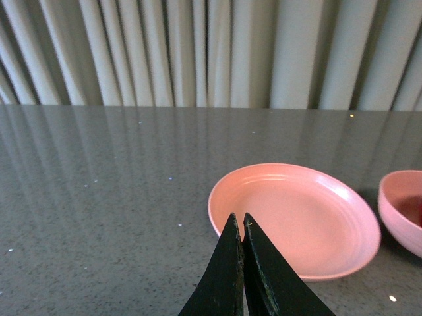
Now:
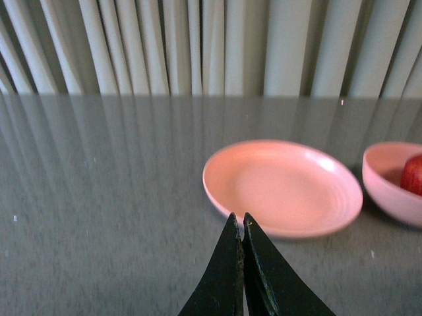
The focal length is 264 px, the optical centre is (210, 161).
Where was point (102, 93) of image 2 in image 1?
[105, 103]
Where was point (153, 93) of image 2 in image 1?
[157, 105]
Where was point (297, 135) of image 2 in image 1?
[306, 154]
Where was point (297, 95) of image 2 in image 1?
[304, 108]
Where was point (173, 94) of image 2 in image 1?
[178, 106]
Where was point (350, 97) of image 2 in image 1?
[360, 110]
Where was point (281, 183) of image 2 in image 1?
[291, 211]
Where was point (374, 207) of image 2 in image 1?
[391, 240]
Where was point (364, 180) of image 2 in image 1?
[381, 211]
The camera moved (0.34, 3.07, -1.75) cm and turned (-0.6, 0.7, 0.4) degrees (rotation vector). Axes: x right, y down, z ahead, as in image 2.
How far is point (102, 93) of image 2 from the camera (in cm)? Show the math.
Same point in image 1: (105, 103)
Lens distortion: small
Without the rotation = (105, 103) rotated by (0.6, -0.7, -0.4) degrees = (101, 101)
Parallax in y = 101 - 93 = 8 px, too small to triangulate
Estimated depth ≈ 72.1 cm
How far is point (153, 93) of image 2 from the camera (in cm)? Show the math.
Same point in image 1: (157, 105)
Lens distortion: small
Without the rotation = (157, 105) rotated by (0.6, -0.7, -0.4) degrees = (153, 102)
Parallax in y = 102 - 93 = 9 px, too small to triangulate
Estimated depth ≈ 71.7 cm
